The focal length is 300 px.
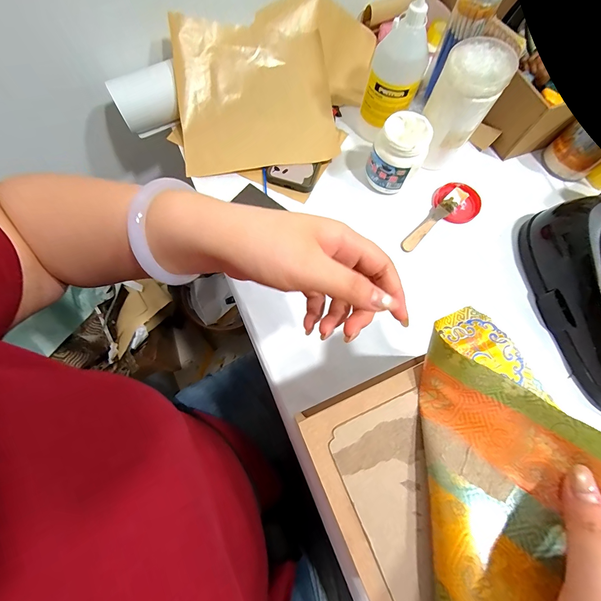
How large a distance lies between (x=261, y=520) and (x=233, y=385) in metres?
0.224

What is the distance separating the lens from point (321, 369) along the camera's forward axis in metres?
0.387

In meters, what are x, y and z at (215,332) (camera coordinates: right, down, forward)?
(-0.316, 0.118, 1.102)

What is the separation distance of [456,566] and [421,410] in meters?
0.094

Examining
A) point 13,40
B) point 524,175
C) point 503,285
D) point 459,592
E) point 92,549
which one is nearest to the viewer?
point 92,549

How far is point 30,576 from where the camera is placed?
13.0 cm

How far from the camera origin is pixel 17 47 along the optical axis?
331 mm

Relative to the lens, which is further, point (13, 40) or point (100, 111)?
point (100, 111)

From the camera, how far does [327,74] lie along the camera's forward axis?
51.5cm

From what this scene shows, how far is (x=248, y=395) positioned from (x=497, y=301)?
1.410 ft

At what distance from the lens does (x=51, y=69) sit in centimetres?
38.2

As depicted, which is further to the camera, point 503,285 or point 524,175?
point 524,175

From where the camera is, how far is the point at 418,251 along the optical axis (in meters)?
0.450

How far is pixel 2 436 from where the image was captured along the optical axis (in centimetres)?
15.3

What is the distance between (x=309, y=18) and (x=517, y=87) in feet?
1.133

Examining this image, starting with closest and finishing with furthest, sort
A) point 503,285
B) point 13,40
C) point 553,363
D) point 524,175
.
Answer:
point 13,40 < point 553,363 < point 503,285 < point 524,175

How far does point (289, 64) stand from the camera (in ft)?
1.620

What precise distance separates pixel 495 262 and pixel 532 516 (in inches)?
14.22

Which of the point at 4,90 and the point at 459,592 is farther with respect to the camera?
the point at 4,90

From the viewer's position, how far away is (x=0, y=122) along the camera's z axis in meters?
0.483

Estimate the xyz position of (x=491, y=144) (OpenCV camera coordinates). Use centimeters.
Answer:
(32.8, -26.9, 50.9)

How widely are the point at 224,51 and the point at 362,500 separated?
612 millimetres

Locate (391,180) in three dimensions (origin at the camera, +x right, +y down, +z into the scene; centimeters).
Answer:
(13.6, -18.0, 44.3)
